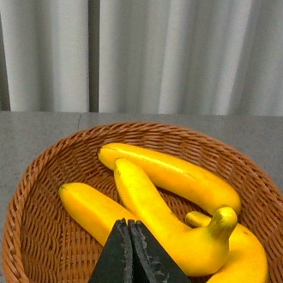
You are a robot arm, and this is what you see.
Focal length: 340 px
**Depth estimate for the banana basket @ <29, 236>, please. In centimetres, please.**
Approximately 29.1 cm.

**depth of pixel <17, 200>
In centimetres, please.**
Estimated at 30.8 cm.

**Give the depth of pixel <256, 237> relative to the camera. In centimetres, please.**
32.1 cm, roughly.

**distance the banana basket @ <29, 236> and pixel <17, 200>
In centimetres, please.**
About 3.8 cm, straight-line.

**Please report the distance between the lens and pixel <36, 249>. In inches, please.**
Its depth is about 11.5 in.

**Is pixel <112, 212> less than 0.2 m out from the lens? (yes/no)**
no

